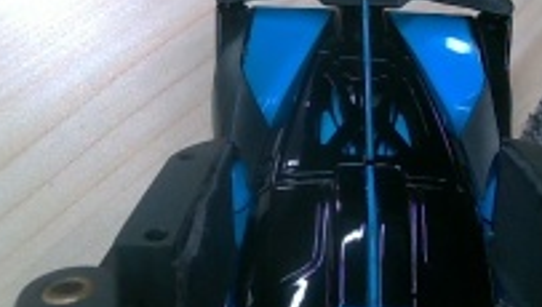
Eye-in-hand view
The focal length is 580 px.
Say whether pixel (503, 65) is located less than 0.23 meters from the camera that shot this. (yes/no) yes
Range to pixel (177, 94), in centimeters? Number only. 16.0
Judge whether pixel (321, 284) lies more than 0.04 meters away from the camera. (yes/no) yes
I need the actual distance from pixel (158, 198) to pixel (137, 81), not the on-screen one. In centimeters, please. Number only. 8.8
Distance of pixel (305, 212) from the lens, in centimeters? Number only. 9.2
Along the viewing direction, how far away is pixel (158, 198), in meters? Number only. 0.081
